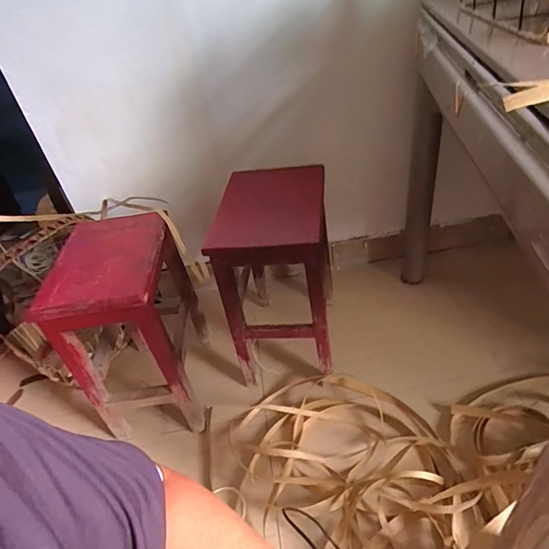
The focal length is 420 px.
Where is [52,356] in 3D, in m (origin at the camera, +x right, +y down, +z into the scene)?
(-0.673, 0.249, 1.261)

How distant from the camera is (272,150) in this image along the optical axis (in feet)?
3.921

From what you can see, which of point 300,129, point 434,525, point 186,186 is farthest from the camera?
point 186,186

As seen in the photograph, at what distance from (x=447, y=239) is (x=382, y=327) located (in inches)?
17.36

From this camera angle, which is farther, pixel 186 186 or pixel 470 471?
pixel 186 186

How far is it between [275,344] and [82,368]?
518 millimetres

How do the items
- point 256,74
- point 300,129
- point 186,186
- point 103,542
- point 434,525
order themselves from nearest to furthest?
point 103,542, point 434,525, point 256,74, point 300,129, point 186,186

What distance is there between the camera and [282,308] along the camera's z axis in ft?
4.476

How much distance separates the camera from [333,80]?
113.6 cm

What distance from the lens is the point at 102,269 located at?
84.8 centimetres

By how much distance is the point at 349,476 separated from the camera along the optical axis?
0.895 metres

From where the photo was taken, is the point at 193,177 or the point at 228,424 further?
the point at 193,177

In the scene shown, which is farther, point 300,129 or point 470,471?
point 300,129

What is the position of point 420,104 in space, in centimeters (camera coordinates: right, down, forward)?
(37.4, -43.5, 106.7)

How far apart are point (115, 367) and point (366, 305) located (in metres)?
0.790

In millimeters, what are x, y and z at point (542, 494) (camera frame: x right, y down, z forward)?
(297, 243, 461)

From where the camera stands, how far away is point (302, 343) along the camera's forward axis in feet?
3.937

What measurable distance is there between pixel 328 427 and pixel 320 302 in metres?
0.322

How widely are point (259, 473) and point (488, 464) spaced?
18.59 inches

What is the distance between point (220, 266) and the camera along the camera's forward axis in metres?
0.863

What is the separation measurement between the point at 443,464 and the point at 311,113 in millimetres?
920

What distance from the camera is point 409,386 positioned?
1065 millimetres

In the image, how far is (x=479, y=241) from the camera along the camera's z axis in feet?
4.622
